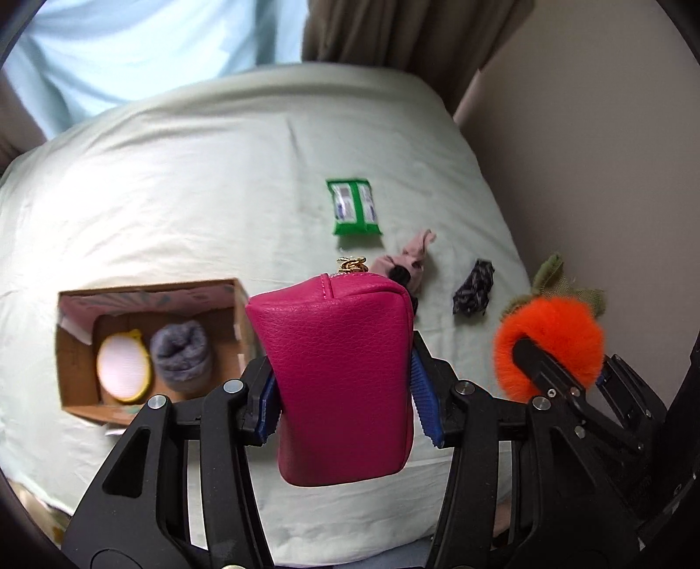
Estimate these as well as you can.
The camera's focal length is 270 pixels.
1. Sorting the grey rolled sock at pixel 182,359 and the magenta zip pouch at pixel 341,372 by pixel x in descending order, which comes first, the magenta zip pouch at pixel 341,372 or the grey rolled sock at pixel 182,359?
The magenta zip pouch.
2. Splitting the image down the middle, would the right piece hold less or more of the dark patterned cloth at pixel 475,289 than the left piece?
More.
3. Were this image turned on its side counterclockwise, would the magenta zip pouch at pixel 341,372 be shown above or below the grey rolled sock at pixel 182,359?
Above.
